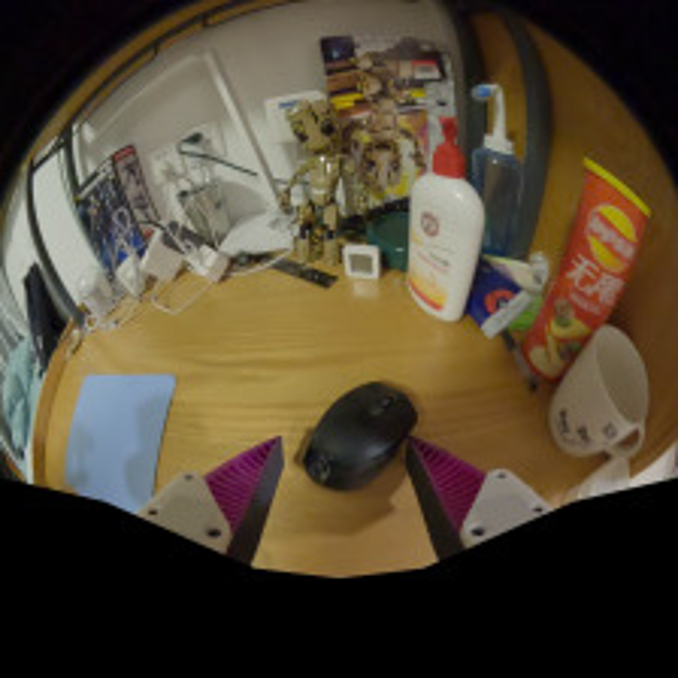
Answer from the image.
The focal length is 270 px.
Prompt: Where in the image do you see a white pump bottle, and how far from the camera (in inches)?
Response: (446, 237), 8 in

Prompt: Give the pixel coordinates of the small white clock.
Response: (361, 264)

Prompt: Find a wooden desk and give the pixel.
Response: (243, 349)

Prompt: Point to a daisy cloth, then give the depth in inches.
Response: Not found.

